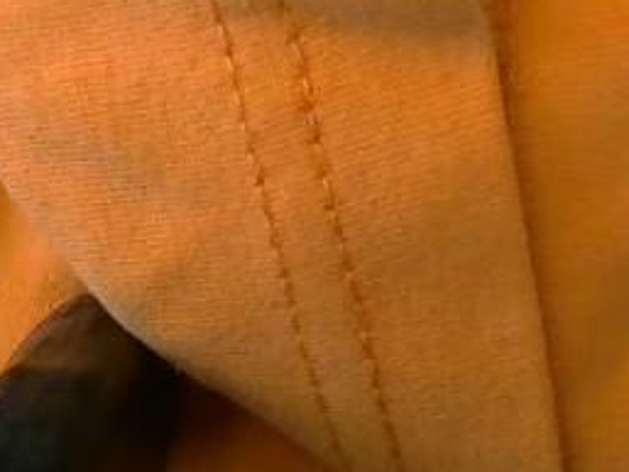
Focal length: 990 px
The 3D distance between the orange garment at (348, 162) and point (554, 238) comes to 1.6cm.
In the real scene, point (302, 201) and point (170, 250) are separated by 1.1cm, point to point.
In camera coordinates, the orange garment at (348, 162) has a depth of 6.7cm.
